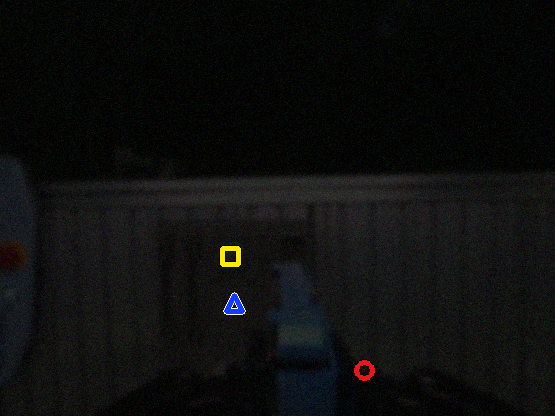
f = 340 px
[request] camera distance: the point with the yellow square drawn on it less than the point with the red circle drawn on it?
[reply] no
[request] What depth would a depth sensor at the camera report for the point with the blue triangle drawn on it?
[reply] 0.451 m
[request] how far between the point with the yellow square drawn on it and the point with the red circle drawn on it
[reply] 0.336 m
